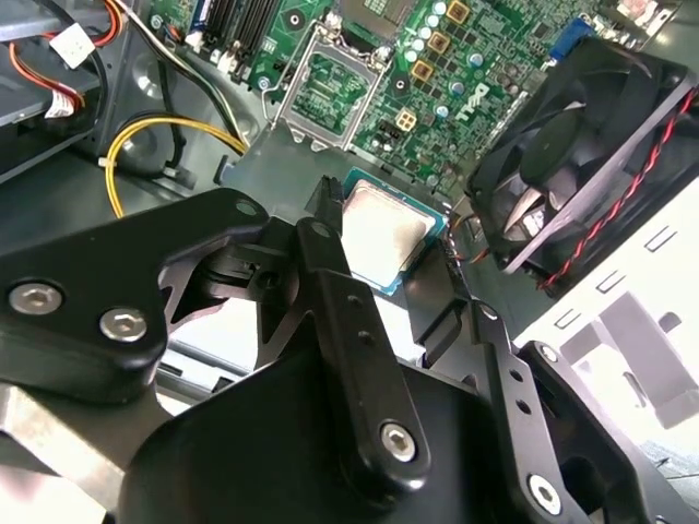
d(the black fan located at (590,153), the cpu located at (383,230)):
9.7 cm
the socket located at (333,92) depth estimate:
28.2 cm
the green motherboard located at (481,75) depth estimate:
27.0 cm
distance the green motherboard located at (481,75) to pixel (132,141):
25.2 cm
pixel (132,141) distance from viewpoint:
32.2 cm
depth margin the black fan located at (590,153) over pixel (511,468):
10.7 cm
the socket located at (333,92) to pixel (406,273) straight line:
17.1 cm
